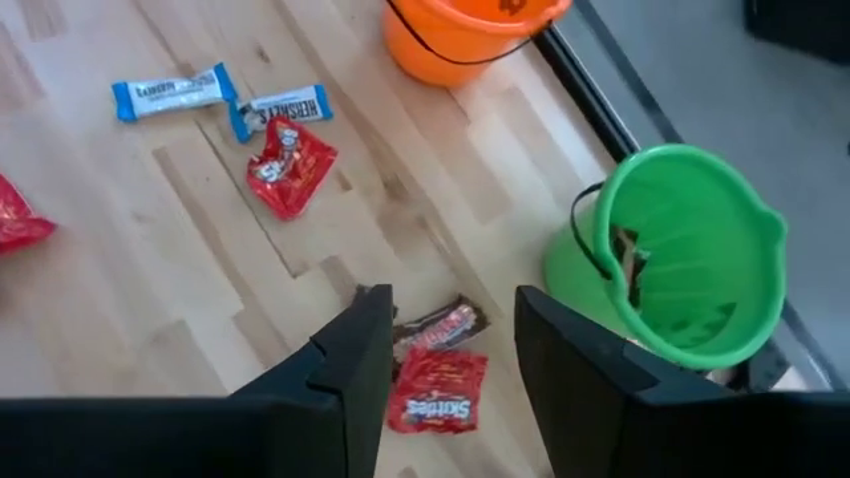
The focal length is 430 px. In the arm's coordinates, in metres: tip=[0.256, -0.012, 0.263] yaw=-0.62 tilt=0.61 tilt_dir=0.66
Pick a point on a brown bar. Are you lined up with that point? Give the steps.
Brown bar: at (442, 324)
Going straight down, the gripper lands at: (371, 326)
Gap right in the image ≈ 0.058 m
Gap up in the image ≈ 0.002 m
Image right, in the arm's axes = (cos(yaw), sin(yaw)) = (cos(-0.62), sin(-0.62)) = (0.814, -0.581)
Image up, in the arm's axes = (-sin(yaw), cos(yaw)) = (0.581, 0.814)
Move = gap right · image right + gap up · image up = 0.058 · (0.814, -0.581) + 0.002 · (0.581, 0.814) = (0.048, -0.032) m
New position = tip + move = (0.256, -0.012) + (0.048, -0.032) = (0.304, -0.044) m
Length of the move = √(0.048² + (-0.032)²) = 0.058 m
Lined up (within 0.02 m)? 0.058 ≥ 0.02, so no
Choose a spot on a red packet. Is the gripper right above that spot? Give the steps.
Red packet: at (438, 392)
Going straight down, the gripper lands at: (371, 326)
Gap right in the image ≈ 0.058 m
Gap up in the image ≈ -0.055 m
Image right, in the arm's axes = (cos(yaw), sin(yaw)) = (cos(-0.62), sin(-0.62)) = (0.814, -0.581)
Image up, in the arm's axes = (-sin(yaw), cos(yaw)) = (0.581, 0.814)
Move = gap right · image right + gap up · image up = 0.058 · (0.814, -0.581) + (-0.055) · (0.581, 0.814) = (0.015, -0.078) m
New position = tip + move = (0.256, -0.012) + (0.015, -0.078) = (0.271, -0.090) m
Length of the move = √(0.015² + (-0.078)²) = 0.079 m
Lined up (within 0.02 m)? 0.079 ≥ 0.02, so no
